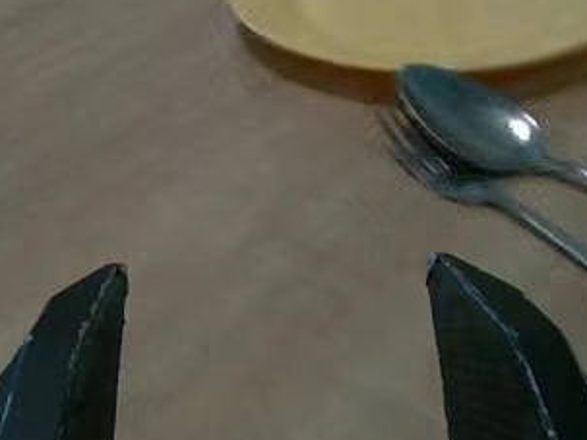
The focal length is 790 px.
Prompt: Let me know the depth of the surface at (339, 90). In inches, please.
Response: 13.4 inches

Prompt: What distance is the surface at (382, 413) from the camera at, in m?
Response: 0.216 metres

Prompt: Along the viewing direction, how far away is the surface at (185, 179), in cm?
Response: 30.1 centimetres

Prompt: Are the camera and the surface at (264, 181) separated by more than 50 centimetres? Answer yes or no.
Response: no

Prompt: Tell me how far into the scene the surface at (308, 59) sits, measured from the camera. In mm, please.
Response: 346 millimetres

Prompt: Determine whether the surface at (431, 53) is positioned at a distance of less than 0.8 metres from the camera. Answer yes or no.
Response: yes

